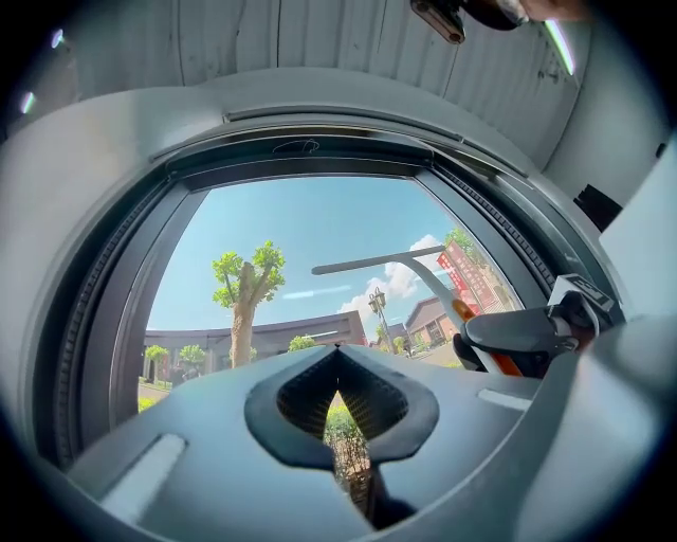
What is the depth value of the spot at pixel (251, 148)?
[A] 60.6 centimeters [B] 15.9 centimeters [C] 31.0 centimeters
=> [C] 31.0 centimeters
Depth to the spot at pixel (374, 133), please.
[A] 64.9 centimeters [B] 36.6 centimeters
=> [B] 36.6 centimeters
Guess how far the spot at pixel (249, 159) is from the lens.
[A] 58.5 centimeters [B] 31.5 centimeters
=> [B] 31.5 centimeters
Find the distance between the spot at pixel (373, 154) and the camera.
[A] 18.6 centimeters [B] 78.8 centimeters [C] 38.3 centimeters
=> [C] 38.3 centimeters
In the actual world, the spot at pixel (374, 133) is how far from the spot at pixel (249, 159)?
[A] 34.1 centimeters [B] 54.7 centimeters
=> [A] 34.1 centimeters
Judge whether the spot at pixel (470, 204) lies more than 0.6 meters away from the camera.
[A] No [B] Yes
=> [A] No
